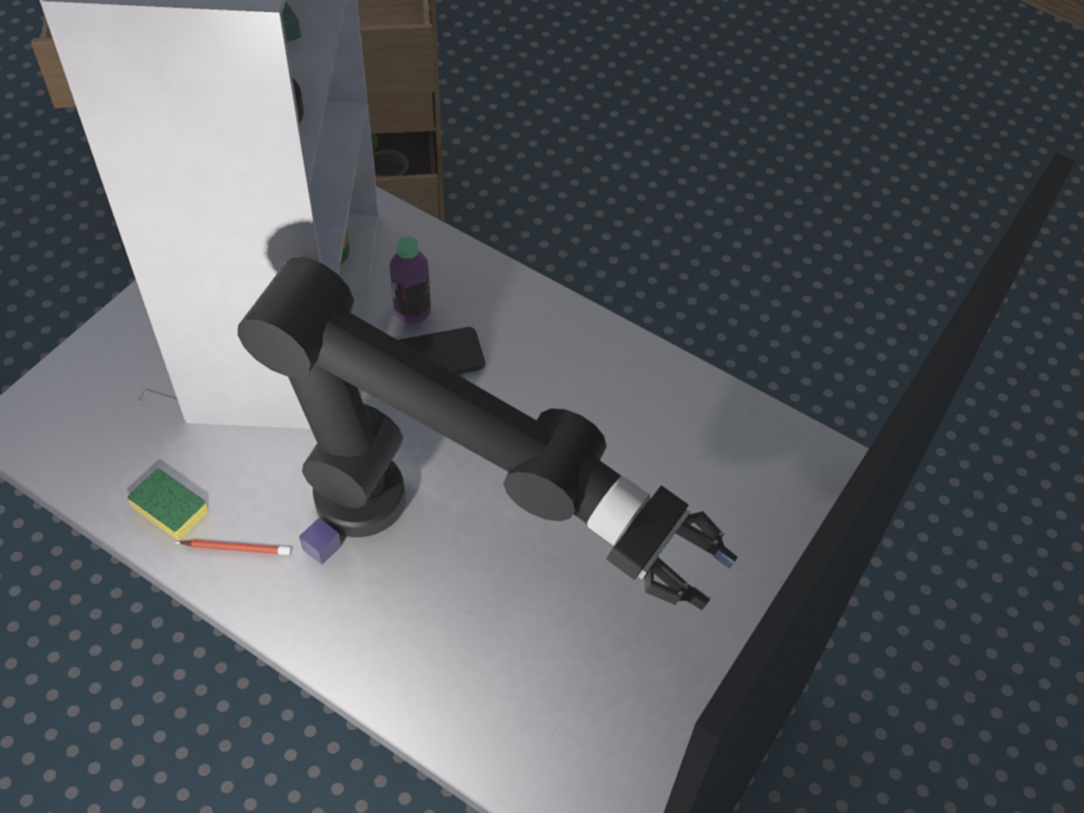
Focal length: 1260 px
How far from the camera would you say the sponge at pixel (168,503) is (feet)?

5.3 feet

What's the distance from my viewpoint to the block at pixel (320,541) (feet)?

5.2 feet

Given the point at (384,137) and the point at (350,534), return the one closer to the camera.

the point at (350,534)

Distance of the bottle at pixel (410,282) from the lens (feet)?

5.7 feet

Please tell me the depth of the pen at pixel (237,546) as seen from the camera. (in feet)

5.2 feet

